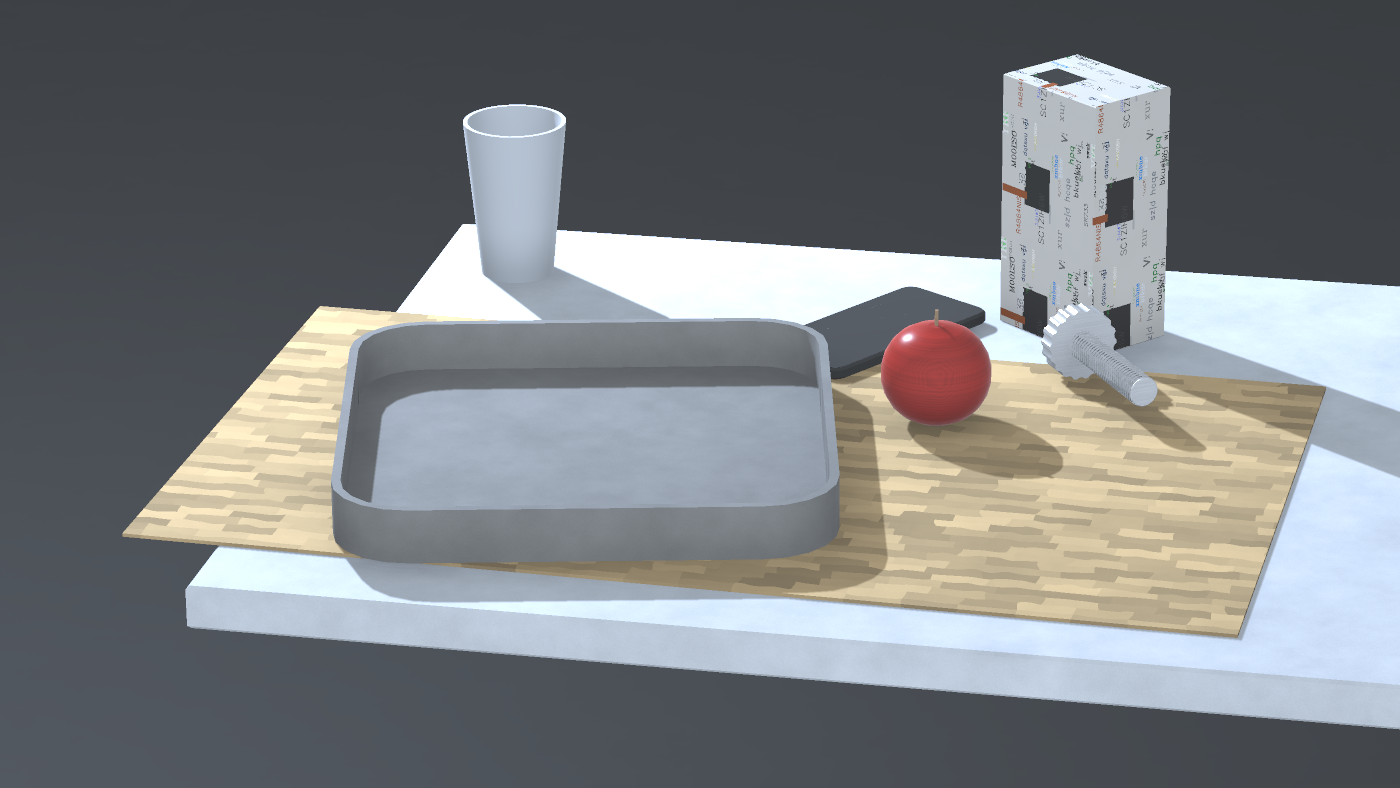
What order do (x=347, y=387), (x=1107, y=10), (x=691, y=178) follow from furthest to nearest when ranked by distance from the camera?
(x=1107, y=10) → (x=691, y=178) → (x=347, y=387)

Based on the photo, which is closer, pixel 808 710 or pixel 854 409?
pixel 854 409

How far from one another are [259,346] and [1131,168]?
2136mm

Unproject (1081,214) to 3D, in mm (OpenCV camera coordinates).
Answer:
(249, -117, 3438)

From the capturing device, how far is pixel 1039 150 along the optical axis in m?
3.46

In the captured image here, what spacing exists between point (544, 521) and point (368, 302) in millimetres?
2431

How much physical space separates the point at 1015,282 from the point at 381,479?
1.609 feet

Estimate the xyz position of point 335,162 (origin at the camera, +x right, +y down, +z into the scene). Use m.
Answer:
(-0.414, -0.263, 5.976)

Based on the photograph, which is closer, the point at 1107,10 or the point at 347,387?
the point at 347,387

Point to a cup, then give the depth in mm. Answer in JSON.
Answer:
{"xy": [515, 188], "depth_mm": 3574}

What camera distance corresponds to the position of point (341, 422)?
3274mm

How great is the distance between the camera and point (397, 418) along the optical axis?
3364 mm

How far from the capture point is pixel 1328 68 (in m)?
6.26

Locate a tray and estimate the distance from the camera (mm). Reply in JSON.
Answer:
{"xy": [586, 441], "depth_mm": 3325}

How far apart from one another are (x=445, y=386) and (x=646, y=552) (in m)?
0.31

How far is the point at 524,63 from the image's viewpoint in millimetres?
6307

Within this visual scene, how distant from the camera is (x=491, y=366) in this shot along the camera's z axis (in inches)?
135.55

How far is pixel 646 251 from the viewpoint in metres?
3.66

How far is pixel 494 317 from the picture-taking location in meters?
3.55
